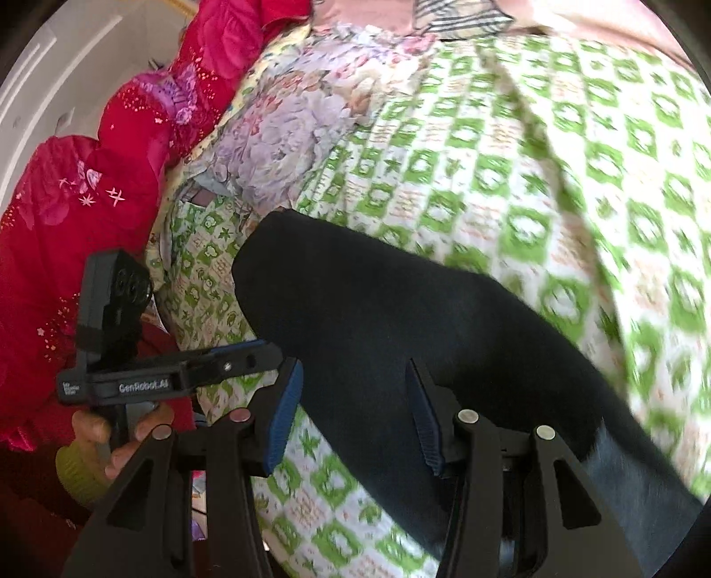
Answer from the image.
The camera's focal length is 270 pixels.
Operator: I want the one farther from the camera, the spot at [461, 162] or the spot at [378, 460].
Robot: The spot at [461, 162].
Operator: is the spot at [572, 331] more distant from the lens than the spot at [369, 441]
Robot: No.
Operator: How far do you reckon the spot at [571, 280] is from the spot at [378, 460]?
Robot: 7.0 inches.
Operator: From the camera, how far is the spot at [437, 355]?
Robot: 6.5 inches.
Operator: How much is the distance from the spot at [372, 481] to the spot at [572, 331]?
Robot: 6.4 inches.
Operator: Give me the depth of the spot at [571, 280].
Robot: 5.5 inches.
